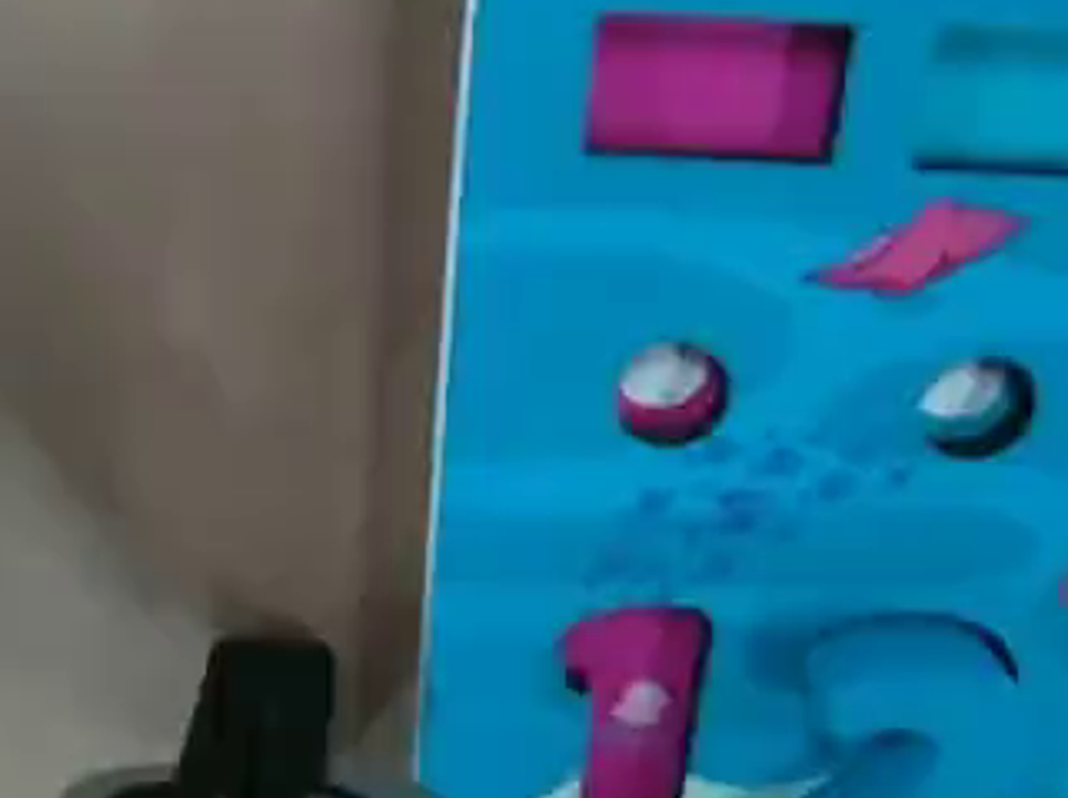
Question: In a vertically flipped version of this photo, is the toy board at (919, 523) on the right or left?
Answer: Right

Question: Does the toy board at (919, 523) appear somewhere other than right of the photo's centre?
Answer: No

